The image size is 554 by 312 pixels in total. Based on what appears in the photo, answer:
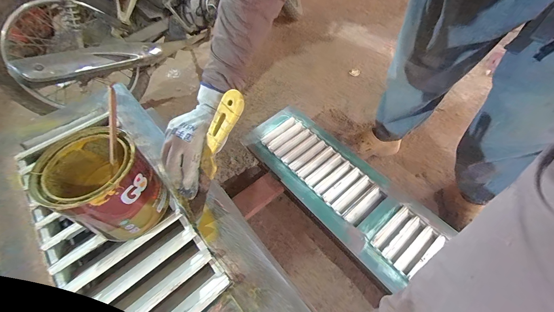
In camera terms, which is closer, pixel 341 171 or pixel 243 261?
pixel 243 261

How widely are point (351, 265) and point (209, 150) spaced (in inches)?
25.04

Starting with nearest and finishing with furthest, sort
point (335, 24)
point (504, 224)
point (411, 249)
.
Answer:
point (504, 224) < point (411, 249) < point (335, 24)

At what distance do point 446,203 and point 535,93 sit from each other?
42.7 cm

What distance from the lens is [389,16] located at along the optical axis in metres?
1.724

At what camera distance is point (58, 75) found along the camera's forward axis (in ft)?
2.776

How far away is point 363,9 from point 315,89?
1097mm

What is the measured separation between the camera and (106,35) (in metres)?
1.085

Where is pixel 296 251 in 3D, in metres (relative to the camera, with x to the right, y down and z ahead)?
(0.065, 0.315, 0.814)

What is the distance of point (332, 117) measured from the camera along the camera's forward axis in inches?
45.27

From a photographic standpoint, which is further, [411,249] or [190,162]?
[411,249]

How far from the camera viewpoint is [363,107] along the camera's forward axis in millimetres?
1159

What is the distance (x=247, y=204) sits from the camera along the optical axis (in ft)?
2.711

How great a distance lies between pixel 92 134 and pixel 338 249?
729mm

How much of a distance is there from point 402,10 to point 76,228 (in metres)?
2.087

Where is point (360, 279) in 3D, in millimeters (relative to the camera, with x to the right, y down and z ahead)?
(250, 369, 738)

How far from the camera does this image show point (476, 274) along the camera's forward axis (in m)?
0.134

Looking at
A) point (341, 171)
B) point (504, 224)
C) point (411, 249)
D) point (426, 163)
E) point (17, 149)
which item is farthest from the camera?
point (426, 163)

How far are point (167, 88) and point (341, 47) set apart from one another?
3.358 ft

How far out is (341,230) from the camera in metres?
0.743

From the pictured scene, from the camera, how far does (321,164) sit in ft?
2.857

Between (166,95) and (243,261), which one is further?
(166,95)

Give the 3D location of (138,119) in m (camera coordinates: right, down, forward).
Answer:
(-0.279, -0.074, 0.497)
